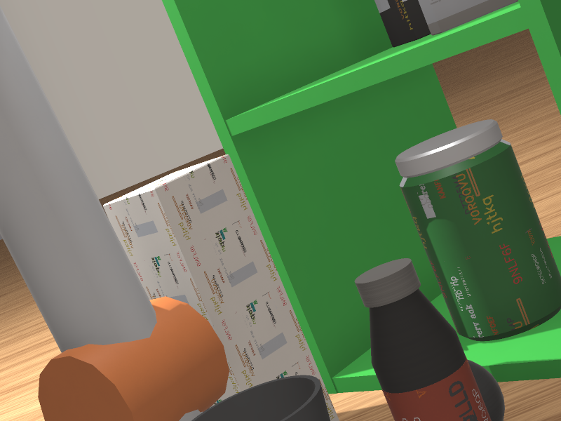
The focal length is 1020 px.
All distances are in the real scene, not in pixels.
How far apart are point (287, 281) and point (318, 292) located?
0.099ft

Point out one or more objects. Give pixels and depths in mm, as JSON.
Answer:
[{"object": "bottle", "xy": [416, 350], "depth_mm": 489}]

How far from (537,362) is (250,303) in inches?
7.59

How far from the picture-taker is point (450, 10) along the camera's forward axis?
28.30 inches

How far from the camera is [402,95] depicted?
3.017 feet

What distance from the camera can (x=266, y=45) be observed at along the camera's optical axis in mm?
814

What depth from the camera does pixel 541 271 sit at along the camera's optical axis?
0.721m

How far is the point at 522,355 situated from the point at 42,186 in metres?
0.331

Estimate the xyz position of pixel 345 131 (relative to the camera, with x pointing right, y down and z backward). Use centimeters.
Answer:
(5.5, -6.6, -85.9)

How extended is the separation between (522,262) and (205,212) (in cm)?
22.3

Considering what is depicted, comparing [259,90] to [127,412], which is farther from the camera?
[259,90]

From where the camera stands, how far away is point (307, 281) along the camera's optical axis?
0.798 meters

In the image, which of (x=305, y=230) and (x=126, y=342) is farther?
(x=305, y=230)

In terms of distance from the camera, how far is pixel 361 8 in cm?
90.2

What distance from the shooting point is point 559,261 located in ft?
2.814

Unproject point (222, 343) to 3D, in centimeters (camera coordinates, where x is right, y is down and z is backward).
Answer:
(-3.8, 8.8, -67.5)

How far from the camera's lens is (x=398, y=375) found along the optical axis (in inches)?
19.42

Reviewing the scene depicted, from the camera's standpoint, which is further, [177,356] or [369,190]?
[369,190]
